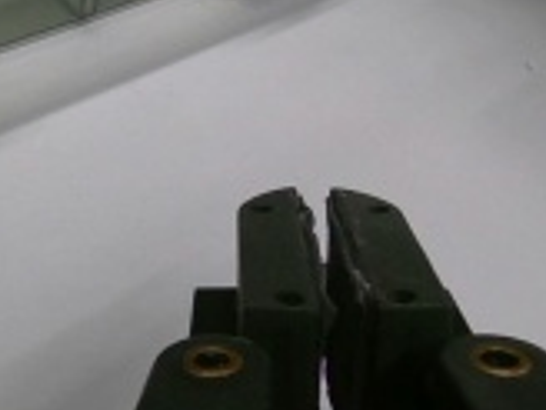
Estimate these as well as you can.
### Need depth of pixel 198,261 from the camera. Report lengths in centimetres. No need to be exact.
16 centimetres.

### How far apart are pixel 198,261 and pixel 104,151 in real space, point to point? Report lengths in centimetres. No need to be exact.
3 centimetres.

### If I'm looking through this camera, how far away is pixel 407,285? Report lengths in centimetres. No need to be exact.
9 centimetres.

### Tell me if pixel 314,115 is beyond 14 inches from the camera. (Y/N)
N.

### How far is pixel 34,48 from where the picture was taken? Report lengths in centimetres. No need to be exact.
18 centimetres.

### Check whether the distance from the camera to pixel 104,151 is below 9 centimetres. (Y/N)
N.

